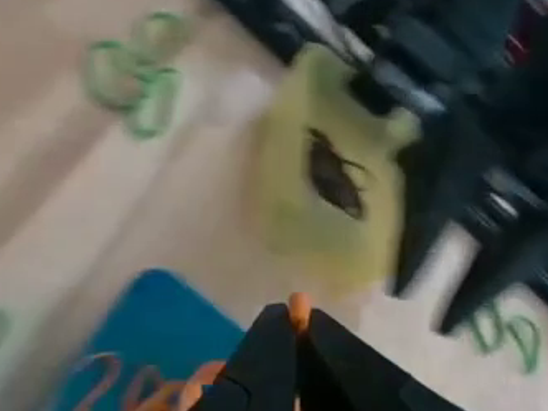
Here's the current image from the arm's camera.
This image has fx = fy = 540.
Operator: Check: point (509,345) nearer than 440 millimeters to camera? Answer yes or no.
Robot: no
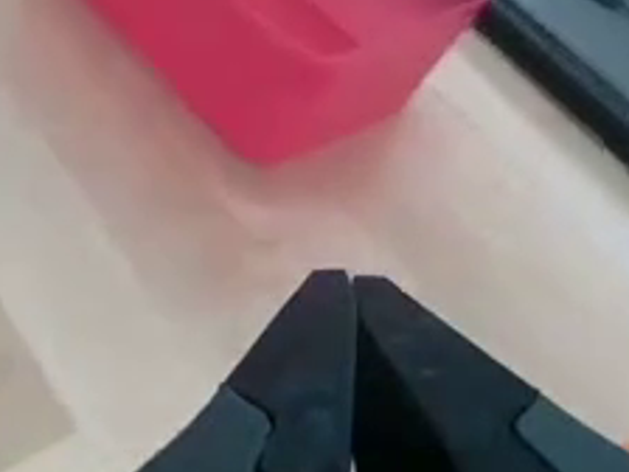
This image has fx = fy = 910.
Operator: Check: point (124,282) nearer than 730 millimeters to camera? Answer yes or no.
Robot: yes
